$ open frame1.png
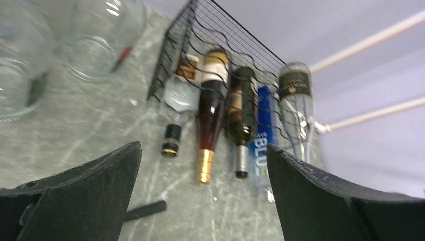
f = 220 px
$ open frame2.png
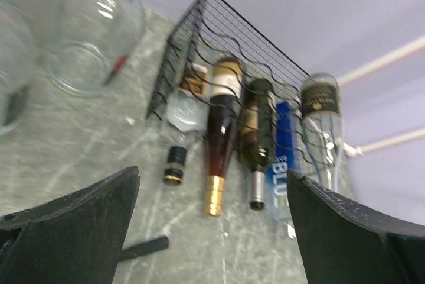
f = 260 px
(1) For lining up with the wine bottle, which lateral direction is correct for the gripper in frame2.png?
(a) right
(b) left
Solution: (a)
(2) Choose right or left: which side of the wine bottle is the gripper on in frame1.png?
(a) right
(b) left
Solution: (b)
